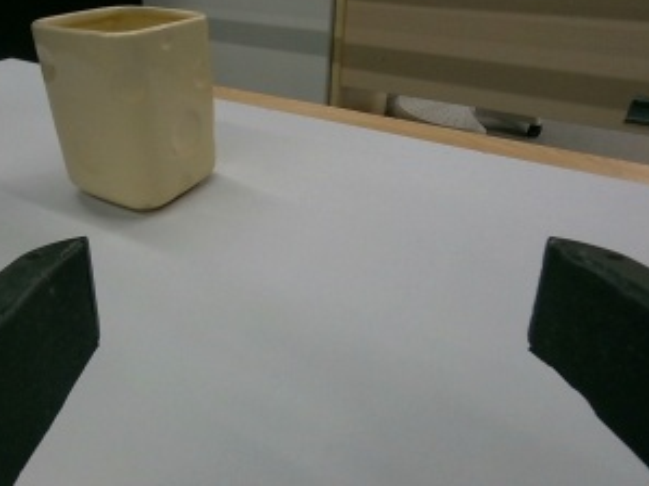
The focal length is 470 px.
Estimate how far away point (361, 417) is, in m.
0.17
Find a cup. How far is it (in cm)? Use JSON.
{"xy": [122, 55], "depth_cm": 24.1}
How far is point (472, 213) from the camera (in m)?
0.30
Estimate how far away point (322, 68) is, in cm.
150.4
